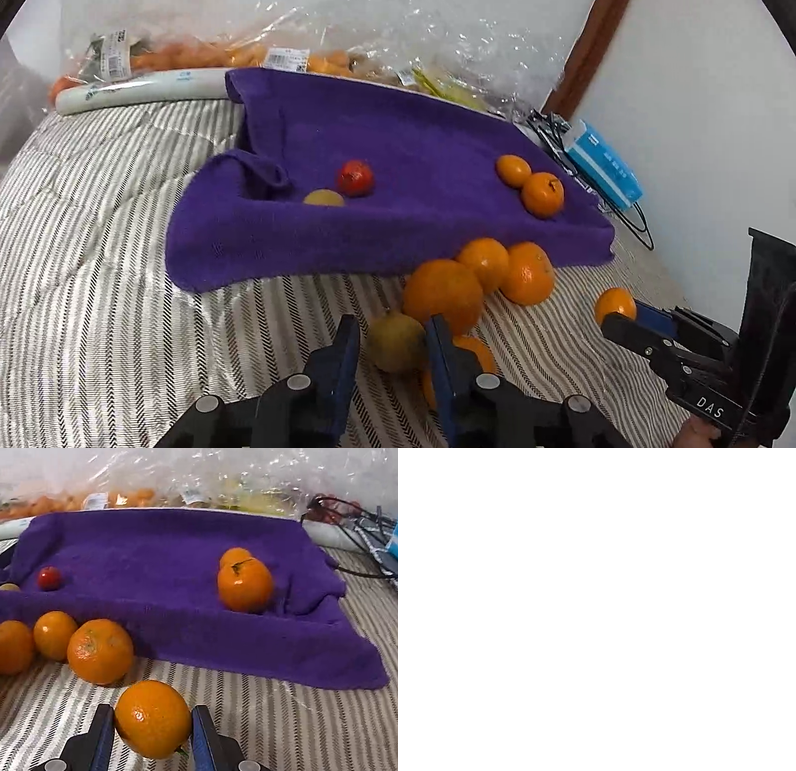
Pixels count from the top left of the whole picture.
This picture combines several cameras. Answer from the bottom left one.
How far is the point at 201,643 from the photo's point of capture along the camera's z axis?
17.8 centimetres

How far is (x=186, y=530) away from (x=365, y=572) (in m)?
0.231

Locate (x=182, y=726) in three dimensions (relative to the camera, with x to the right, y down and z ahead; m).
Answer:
(-0.006, 0.043, 0.101)

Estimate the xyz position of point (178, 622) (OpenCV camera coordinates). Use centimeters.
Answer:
(-1.2, 0.8, 17.5)

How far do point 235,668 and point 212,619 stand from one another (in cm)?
3.7

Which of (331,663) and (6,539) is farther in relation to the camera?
(6,539)

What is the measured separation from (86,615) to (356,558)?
339mm

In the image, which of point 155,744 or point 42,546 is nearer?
point 155,744

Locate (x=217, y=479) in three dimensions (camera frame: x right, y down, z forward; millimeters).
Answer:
(32, -187, 382)

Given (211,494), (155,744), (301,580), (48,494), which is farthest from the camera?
(48,494)

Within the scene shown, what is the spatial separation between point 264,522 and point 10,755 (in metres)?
0.332

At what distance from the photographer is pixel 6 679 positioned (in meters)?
0.167

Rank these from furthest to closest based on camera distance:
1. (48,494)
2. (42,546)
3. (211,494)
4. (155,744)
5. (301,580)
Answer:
(48,494) > (211,494) > (42,546) > (301,580) > (155,744)

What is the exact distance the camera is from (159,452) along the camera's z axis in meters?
0.421

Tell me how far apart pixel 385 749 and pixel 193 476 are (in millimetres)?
403

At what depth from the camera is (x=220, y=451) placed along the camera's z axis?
1.301 feet

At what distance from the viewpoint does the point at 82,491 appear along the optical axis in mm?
461

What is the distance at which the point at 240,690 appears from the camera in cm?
17.1

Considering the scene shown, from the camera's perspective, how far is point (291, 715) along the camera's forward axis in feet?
0.509

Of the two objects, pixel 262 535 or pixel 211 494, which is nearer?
pixel 262 535

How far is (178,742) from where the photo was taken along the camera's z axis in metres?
0.100

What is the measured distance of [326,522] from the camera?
0.360m

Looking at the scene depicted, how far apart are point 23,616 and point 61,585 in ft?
0.236
